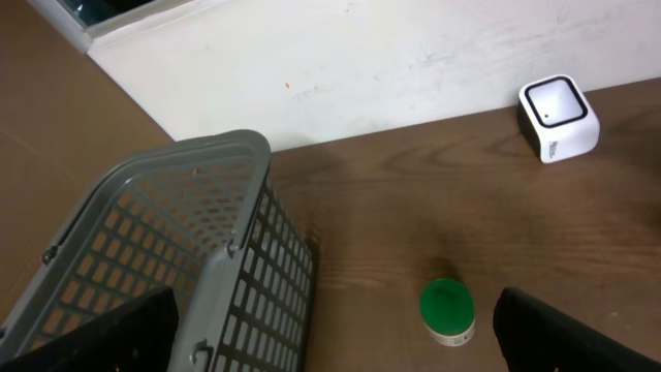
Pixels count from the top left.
> I'm about to grab the ribbed green cap. How wide is it in centimeters?
To grasp the ribbed green cap, the gripper must open about 6.2 centimeters.
> I'm wondering how far the white barcode scanner @ x=556, y=118 is from the ribbed green cap @ x=446, y=300. (Unit: centimeters)
A string stretched from the ribbed green cap @ x=446, y=300 to the white barcode scanner @ x=556, y=118 would measure 35.1 centimeters.
